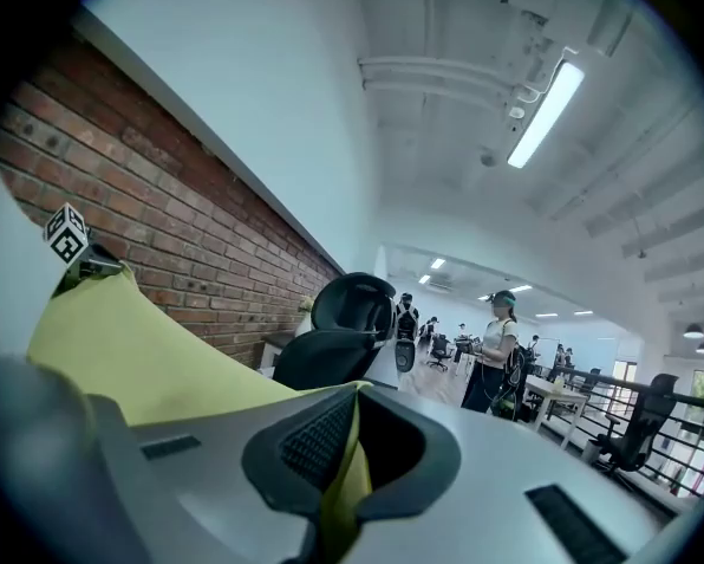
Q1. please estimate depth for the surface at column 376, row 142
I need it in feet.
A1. Around 5.6 ft.

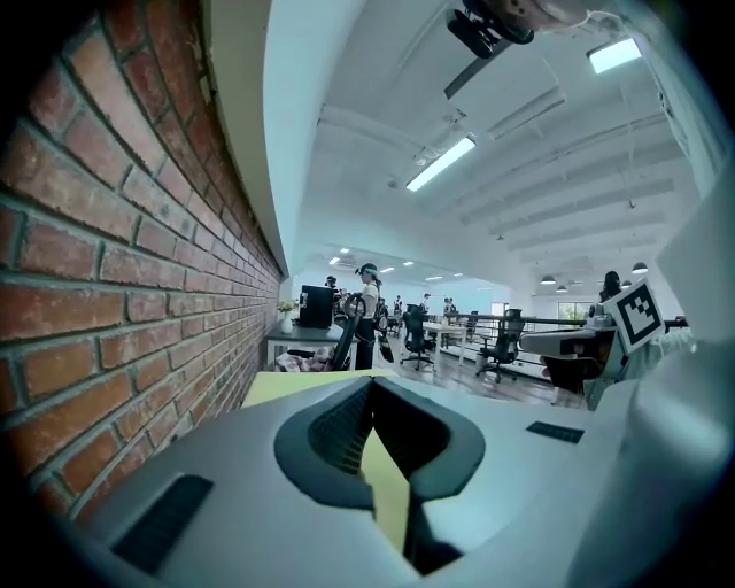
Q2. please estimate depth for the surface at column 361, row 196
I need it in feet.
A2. Around 9.9 ft.

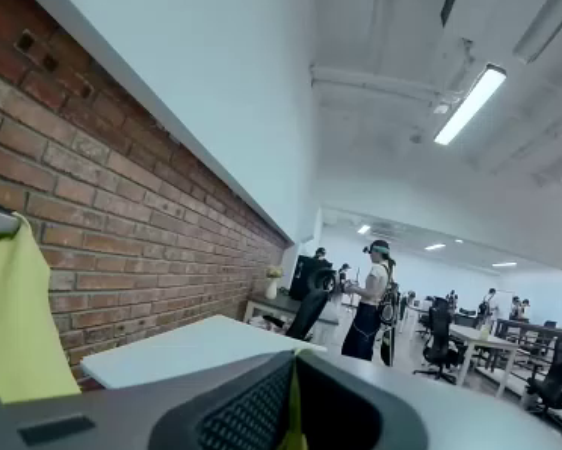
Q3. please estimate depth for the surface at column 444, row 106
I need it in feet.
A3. Around 5.2 ft.

